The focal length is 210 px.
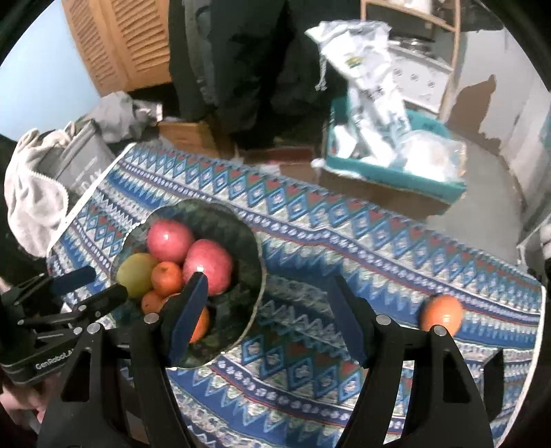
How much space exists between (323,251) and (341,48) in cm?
38.1

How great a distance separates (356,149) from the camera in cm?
45.3

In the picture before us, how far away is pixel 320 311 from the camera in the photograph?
0.226 meters

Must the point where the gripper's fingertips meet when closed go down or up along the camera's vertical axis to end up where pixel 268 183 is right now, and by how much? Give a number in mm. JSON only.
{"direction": "up", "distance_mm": 101}

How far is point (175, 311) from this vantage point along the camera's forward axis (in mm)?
78

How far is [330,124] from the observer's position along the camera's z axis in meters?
0.437

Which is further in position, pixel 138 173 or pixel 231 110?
pixel 231 110

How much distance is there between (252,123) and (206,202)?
1.044 feet

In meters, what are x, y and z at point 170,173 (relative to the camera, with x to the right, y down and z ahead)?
(-0.197, -0.103, 0.401)

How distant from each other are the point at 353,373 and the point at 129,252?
36.6 cm

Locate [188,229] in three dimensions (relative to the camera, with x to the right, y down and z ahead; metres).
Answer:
(-0.110, 0.009, 0.286)

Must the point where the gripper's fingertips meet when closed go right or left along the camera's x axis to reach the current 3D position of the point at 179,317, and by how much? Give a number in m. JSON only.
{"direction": "left", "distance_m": 0.037}

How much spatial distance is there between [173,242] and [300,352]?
0.696 ft

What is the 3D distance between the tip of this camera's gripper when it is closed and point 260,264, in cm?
11.2

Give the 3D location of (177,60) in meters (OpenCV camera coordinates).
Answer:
(-0.254, -0.465, 0.435)

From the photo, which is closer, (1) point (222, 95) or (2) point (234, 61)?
(2) point (234, 61)

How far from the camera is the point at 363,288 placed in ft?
0.794

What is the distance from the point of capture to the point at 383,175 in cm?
38.3

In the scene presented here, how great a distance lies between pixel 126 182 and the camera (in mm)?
424

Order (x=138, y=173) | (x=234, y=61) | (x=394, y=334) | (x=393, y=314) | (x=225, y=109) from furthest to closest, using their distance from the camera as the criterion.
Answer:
(x=225, y=109), (x=138, y=173), (x=234, y=61), (x=393, y=314), (x=394, y=334)

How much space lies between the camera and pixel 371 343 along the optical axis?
62 millimetres

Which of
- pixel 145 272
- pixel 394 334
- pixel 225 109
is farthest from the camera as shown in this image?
pixel 225 109

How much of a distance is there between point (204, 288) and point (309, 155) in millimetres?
660

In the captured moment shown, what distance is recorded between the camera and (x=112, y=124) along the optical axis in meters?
0.608

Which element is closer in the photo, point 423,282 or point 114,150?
point 423,282

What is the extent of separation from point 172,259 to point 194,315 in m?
0.204

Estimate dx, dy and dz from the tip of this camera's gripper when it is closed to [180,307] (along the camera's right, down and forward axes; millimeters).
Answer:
(-38, 0, -48)
